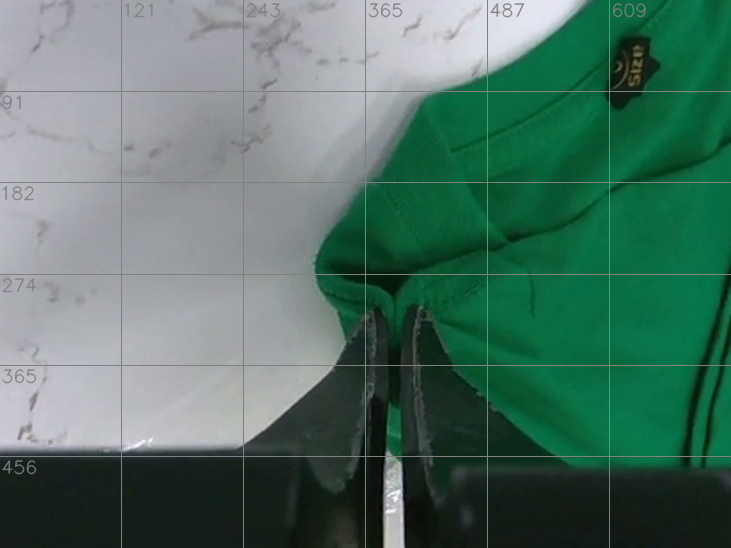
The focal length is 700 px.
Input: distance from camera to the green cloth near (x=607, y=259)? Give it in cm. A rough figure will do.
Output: approximately 20 cm
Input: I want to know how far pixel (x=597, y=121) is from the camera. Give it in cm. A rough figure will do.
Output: approximately 19 cm
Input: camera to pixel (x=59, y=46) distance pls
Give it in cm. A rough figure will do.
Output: approximately 13 cm
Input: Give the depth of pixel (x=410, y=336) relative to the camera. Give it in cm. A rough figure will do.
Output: approximately 12 cm
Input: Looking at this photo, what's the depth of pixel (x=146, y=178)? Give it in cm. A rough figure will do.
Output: approximately 14 cm
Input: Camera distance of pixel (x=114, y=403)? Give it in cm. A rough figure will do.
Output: approximately 15 cm
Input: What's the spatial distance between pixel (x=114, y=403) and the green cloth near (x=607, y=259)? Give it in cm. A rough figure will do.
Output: approximately 13 cm
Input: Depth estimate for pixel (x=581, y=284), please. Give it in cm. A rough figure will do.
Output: approximately 19 cm
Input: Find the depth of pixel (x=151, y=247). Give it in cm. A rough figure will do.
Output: approximately 15 cm
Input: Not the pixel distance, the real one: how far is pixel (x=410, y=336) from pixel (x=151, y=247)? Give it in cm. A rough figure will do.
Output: approximately 6 cm
